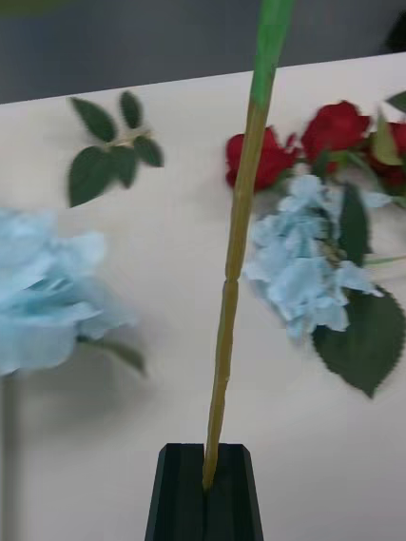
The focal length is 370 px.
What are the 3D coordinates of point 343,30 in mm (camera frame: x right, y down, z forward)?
(853, -1455, 2217)

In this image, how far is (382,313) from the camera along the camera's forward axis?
34.5 cm

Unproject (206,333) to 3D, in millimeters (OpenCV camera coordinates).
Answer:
(4, 59, 352)

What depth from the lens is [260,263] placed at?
39.3cm

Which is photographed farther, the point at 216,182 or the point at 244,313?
the point at 216,182

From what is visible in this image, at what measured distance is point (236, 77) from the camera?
535 millimetres

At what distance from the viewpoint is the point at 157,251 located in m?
0.381

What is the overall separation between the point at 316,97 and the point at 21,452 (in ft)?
1.876

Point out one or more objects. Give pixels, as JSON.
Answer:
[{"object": "thin stem", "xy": [234, 249]}]

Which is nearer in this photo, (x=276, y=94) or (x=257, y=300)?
(x=257, y=300)

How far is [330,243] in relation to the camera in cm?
35.4

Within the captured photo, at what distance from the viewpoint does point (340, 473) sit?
31.9 centimetres

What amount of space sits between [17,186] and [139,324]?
193mm

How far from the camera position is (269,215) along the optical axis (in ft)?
1.418

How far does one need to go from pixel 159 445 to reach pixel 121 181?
269 mm

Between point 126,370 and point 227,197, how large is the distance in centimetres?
22.4

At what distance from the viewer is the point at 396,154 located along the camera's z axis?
0.434 metres

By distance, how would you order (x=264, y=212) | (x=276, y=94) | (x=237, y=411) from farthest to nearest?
(x=276, y=94), (x=264, y=212), (x=237, y=411)
